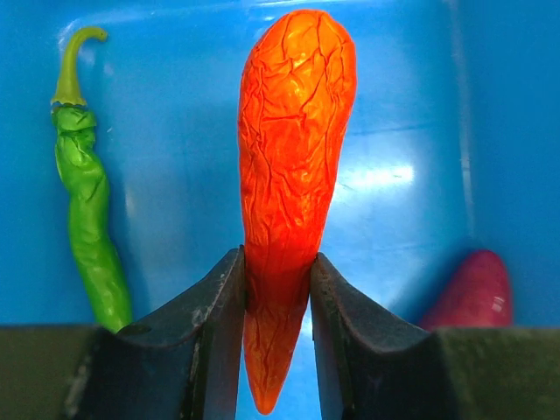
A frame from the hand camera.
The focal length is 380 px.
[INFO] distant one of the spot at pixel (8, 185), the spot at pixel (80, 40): the spot at pixel (80, 40)
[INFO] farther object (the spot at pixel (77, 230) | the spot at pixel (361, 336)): the spot at pixel (77, 230)
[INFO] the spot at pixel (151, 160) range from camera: 226 mm
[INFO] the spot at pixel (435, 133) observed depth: 233 mm
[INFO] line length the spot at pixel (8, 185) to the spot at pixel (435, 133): 233 mm
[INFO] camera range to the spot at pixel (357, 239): 234 mm
